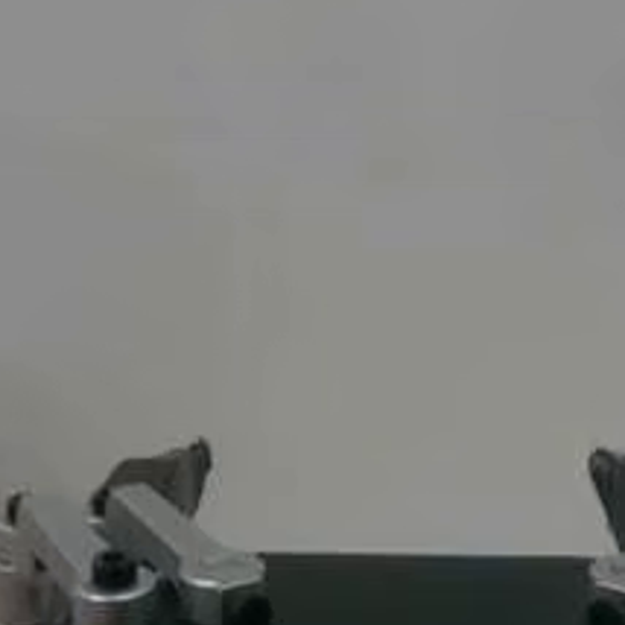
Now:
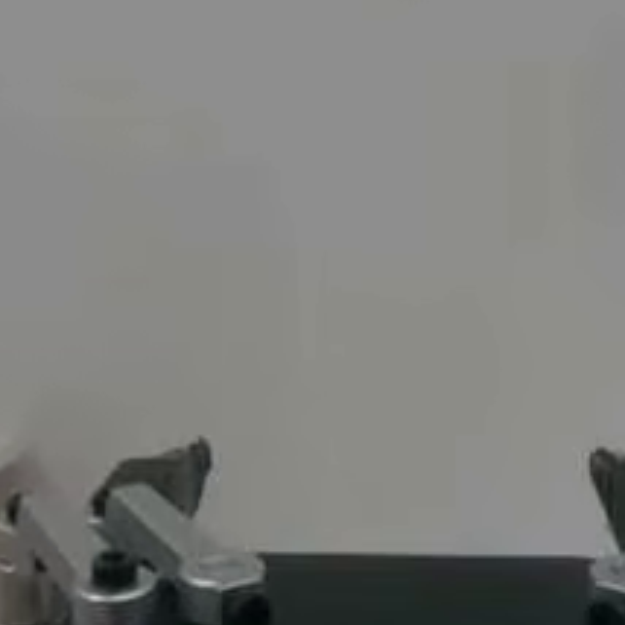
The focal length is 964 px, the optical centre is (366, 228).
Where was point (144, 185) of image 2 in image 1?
[83, 156]
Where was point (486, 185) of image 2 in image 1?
[426, 163]
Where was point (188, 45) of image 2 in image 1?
[129, 15]
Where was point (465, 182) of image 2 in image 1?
[406, 160]
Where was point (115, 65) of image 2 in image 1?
[55, 34]
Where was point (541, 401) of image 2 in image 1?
[477, 379]
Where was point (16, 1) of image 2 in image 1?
out of view
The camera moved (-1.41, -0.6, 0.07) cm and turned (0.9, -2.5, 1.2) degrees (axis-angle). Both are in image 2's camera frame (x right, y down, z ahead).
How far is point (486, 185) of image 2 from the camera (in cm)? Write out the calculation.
Match in image 1: (426, 163)
Lens distortion: small
Without the rotation = (426, 163) rotated by (-0.9, 2.5, -1.2) degrees = (467, 176)
Disparity in x = 467 - 486 = -19 px
Pixels from centre = 467 - 366 = 101 px
Depth = (focal length · move right - pixels from centre · move ahead) / disparity = (964 · (-1.41) - 101 · 0.07) / (-19) = (-1359.24 - 7.07) / (-19) = -1366.31 / (-19) = 71.9 cm
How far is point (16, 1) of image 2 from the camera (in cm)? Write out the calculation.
Match in image 1: out of view, so can't triangulate
Depth by eye ≈ 73.0 cm
